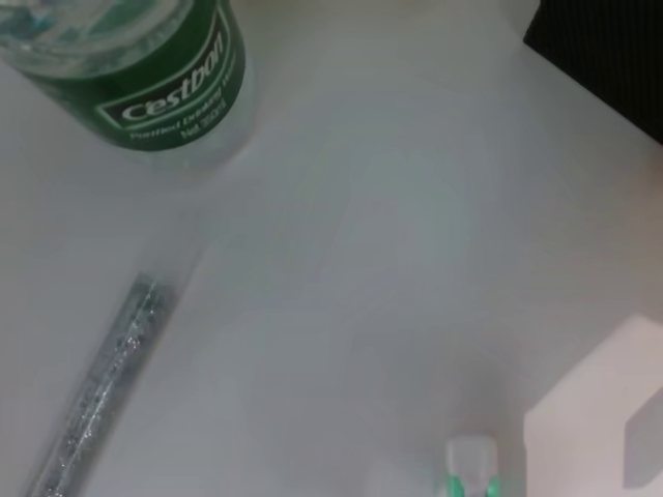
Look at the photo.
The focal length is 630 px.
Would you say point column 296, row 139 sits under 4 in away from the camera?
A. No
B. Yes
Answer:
A
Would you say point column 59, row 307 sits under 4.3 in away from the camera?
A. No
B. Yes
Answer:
A
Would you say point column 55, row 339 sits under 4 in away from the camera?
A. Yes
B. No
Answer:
B
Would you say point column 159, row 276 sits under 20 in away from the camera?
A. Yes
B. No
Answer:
A
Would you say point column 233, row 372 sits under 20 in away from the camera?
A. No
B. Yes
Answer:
B
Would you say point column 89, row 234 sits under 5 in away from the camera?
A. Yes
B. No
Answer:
B
